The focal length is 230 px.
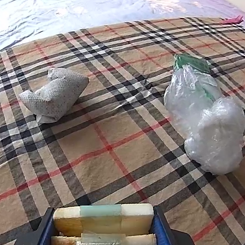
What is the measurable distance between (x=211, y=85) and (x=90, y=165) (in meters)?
0.100

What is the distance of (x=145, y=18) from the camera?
2.883ft

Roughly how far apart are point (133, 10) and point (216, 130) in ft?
3.022

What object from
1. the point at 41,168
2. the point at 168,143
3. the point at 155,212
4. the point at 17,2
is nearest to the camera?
the point at 155,212

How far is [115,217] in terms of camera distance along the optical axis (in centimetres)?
10.1

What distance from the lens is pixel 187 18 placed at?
367 mm

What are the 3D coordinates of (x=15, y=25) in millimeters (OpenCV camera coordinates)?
(-402, -392, 787)

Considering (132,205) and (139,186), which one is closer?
(132,205)

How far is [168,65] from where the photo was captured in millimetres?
249

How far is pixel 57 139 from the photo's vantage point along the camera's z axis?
0.563 ft

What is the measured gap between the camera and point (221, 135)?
14.3 cm

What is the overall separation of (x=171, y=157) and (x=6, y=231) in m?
0.125

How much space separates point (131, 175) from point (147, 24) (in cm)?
25.6

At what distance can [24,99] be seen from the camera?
16.5 cm

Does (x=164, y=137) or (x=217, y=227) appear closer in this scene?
(x=217, y=227)

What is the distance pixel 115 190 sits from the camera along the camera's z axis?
146 millimetres

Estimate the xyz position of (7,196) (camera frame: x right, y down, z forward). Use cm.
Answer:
(-7.6, 4.8, 13.5)
